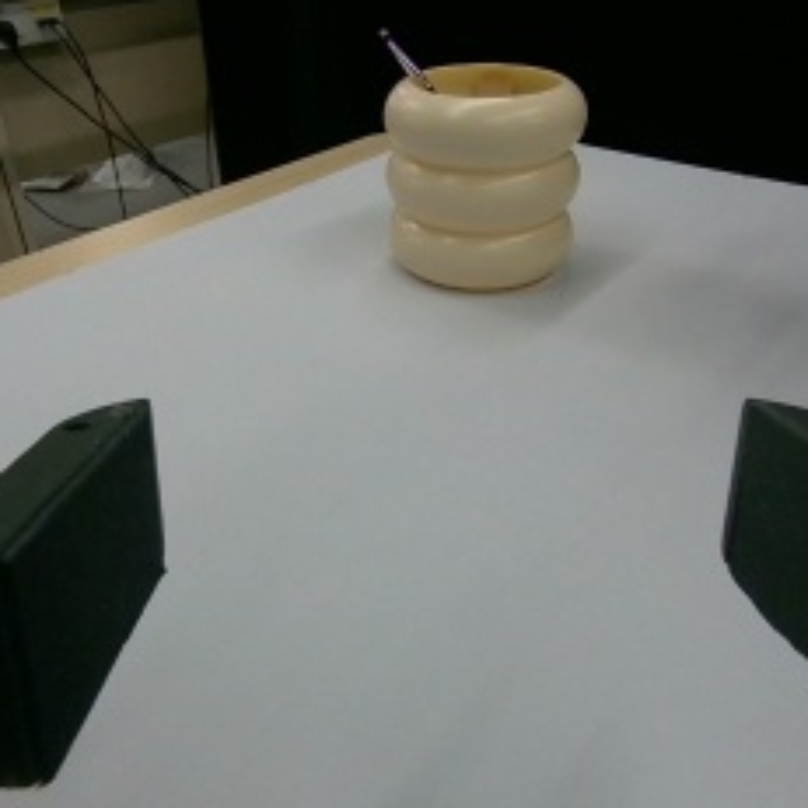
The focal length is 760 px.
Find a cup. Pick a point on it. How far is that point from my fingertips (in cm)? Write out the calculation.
Where the fingertips would meet: pixel (449, 438), depth ≈ 11.4 cm
Cup: pixel (484, 134), depth ≈ 35.6 cm
Forward = object depth − fingertip depth = 35.6 − 11.4 = 24.2 cm
Right of the fingertips ≈ 3.7 cm
Down from the fingertips ≈ -12.7 cm
Distance = √(forward² + right² + down²) = √(24.2² + 3.7² + (-12.7)²) = 27.6 cm
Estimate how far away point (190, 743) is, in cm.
19.6
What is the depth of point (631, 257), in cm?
44.9
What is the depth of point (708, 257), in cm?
44.8
